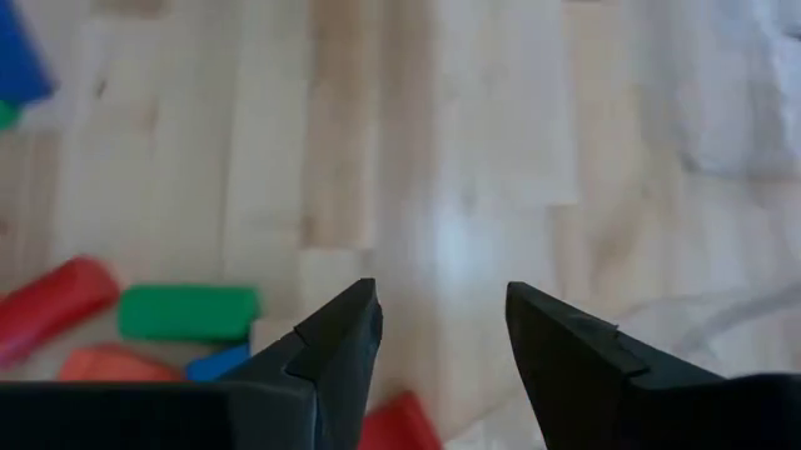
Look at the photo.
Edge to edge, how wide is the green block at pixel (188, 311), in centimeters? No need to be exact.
Roughly 3 cm.

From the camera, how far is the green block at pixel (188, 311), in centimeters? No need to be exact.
Maybe 20 cm.

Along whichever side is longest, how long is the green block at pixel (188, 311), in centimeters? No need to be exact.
Roughly 7 cm.

